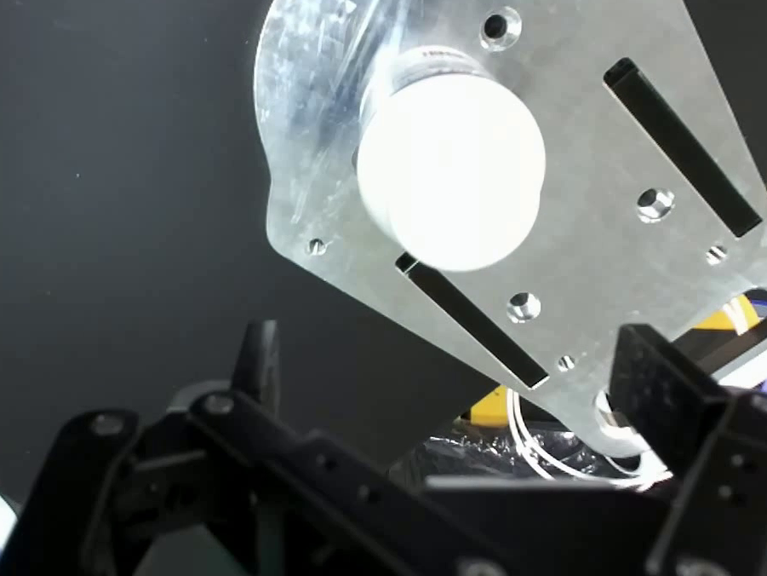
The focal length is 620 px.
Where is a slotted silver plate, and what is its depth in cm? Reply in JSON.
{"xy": [585, 158], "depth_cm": 25.7}
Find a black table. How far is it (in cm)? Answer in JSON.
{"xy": [41, 176], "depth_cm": 29.2}
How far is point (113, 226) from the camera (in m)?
0.301
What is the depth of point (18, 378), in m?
0.344
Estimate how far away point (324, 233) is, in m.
0.277
